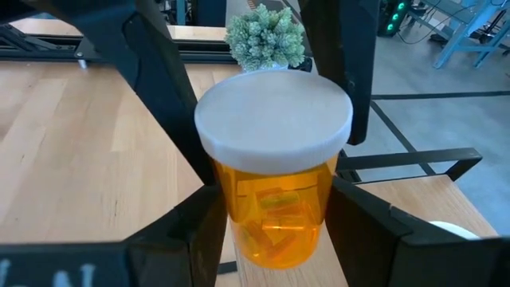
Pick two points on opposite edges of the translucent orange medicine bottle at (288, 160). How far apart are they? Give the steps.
Actual span: about 7.2 cm
Endpoints: (259, 72), (317, 243)
Span in pixels = sqrt((317 - 259)^2 + (243 - 72)^2) = 181 px
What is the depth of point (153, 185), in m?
0.344
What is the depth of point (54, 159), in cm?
34.9
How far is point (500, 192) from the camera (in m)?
1.539
